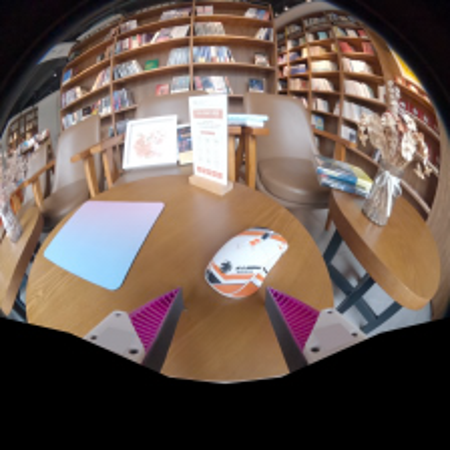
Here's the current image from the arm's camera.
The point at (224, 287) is 2 cm above the tabletop.
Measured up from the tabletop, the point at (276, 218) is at 0 cm.
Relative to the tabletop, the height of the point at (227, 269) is 3 cm.
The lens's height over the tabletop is 19 cm.
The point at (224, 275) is 3 cm above the tabletop.
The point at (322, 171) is 4 cm above the tabletop.
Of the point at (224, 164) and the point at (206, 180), the point at (206, 180) is lower.
